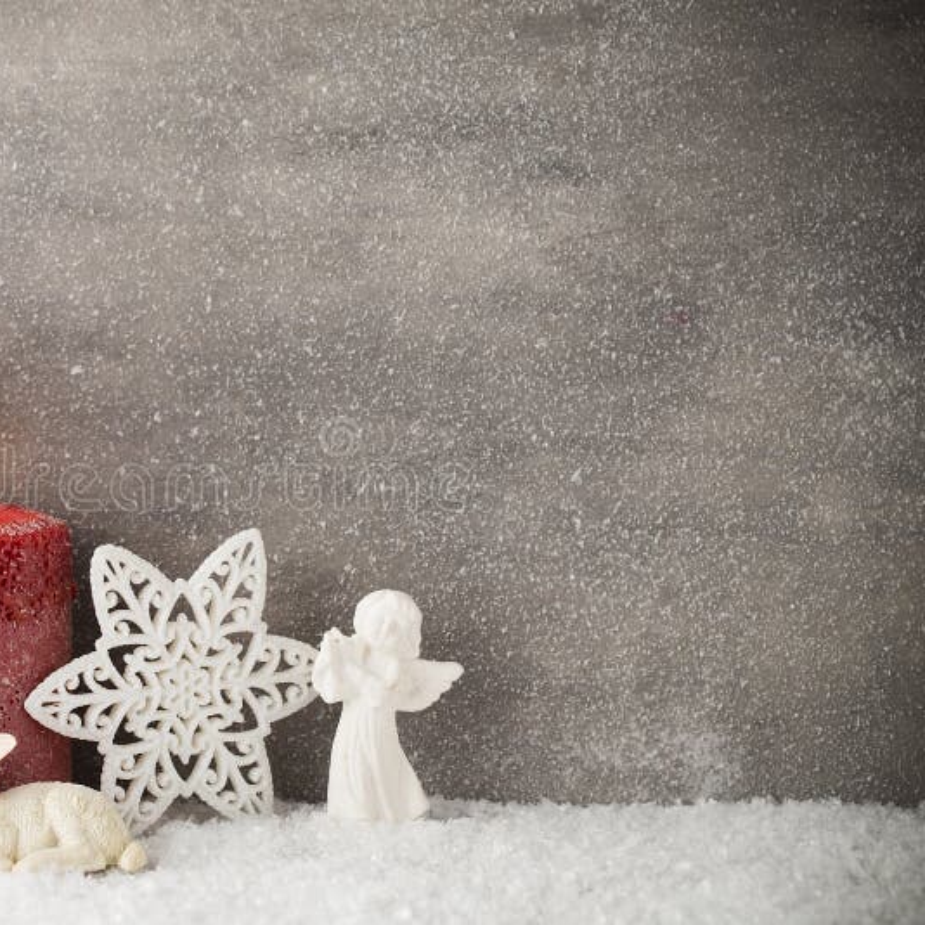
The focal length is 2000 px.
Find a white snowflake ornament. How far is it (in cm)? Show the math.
Pixel: (179, 683)
Edges: (144, 828), (227, 541)
Size in pixels = √((227 − 144)² + (828 − 541)²) = 299 px
Real size ≈ 8.8 cm
Distance = focal length × real size ÷ size in pixels = 2000 × 8.8 ÷ 299 = 58.9 cm
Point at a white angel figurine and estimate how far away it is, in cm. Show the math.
Pixel: (375, 705)
Edges: (371, 820), (383, 591)
Size in pixels = √((383 − 371)² + (820 − 591)²) = 229 px
Real size ≈ 6.6 cm
Distance = focal length × real size ÷ size in pixels = 2000 × 6.6 ÷ 229 = 57.6 cm
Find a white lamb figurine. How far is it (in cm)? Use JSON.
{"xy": [9, 818], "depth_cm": 55.0}
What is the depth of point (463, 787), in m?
0.623
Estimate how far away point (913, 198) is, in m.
0.605
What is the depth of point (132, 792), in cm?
58.4
